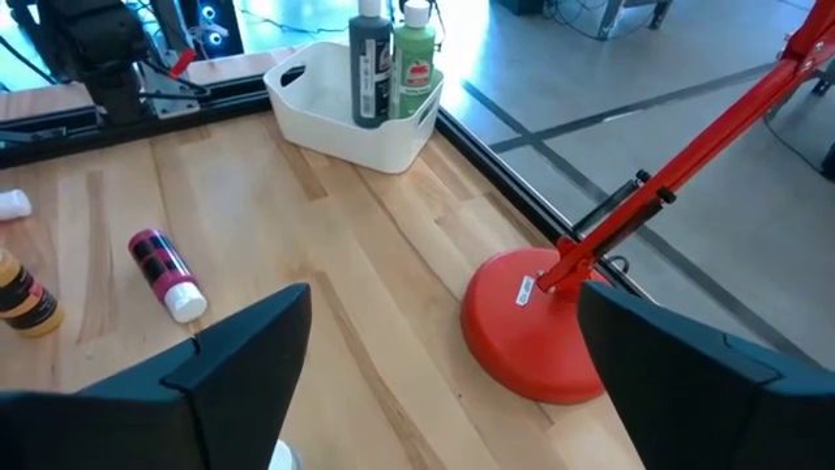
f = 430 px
Operator: To look directly at the white cap at column 184, row 300, should a person sharing the camera's viewpoint turn left or right? Answer in JSON.
Robot: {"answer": "left"}
Operator: In top-left-origin pixel coordinates, is the y of the white cap at column 184, row 300 minus the y of the green bottle at column 410, row 92 positive or negative? Answer in JSON.
Robot: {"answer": "positive"}
Operator: From the camera's viewpoint, should the white cap at column 184, row 300 be moved right or left to close the sideways gap to the green bottle at column 410, row 92? Answer in JSON.
Robot: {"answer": "right"}
Operator: Advising a photographer using on-camera flash on two matching objects: which risks being underexposed, the white cap at column 184, row 300 or the green bottle at column 410, row 92? Answer in JSON.
Robot: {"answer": "the green bottle"}
Operator: If a point cloud filter discards everything beyond a cutoff distance, which of the white cap at column 184, row 300 or the green bottle at column 410, row 92 could survive while the other is cut? Answer in JSON.
Robot: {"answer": "the white cap"}
